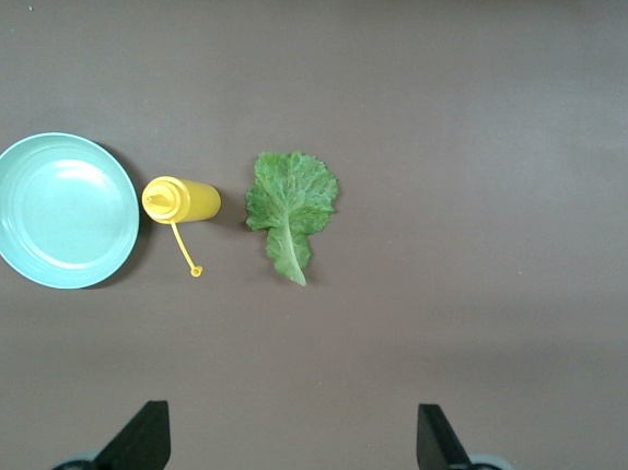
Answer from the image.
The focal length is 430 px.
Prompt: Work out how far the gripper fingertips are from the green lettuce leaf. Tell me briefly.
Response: 40.4 cm away.

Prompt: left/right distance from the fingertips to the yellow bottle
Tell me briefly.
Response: Probably 13.4 cm left.

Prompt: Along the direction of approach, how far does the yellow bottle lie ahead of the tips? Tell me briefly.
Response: About 25.9 cm, forward only.

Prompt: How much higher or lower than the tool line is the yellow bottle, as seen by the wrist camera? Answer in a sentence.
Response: Go 8.8 cm up.

